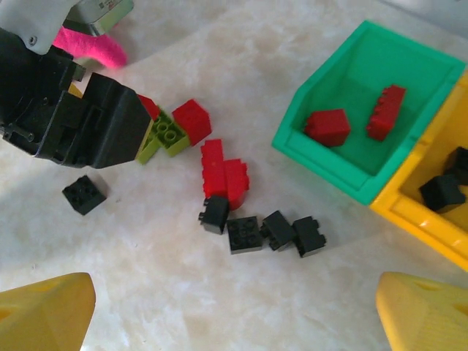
Operator: Would the red lego near (382, 121) make it through a 1.1 cm-wide passage?
Robot: Nope.
Operator: Would the green plastic bin near (376, 58) make it through a 5.9 cm-wide passage?
Robot: Nope.
Operator: Say the depth of the red lego near (382, 121).
Robot: 32.6 cm from the camera.
